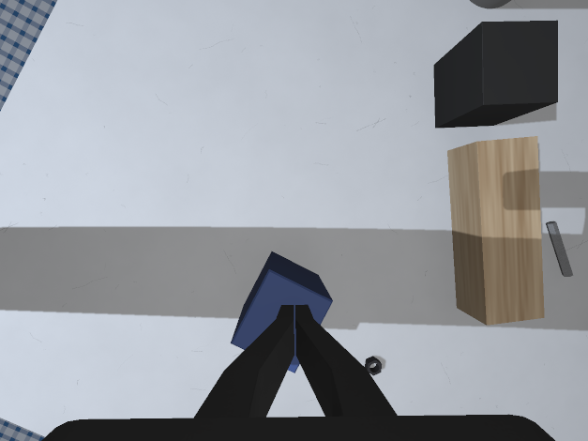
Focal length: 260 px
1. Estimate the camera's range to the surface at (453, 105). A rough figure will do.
20 cm
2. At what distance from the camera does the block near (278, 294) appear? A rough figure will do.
16 cm
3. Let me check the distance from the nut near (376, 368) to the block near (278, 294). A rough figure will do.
14 cm
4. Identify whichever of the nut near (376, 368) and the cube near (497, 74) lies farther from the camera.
The nut
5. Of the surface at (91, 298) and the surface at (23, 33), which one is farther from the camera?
The surface at (23, 33)
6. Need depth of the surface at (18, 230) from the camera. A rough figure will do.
21 cm
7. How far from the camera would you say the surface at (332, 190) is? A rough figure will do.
23 cm
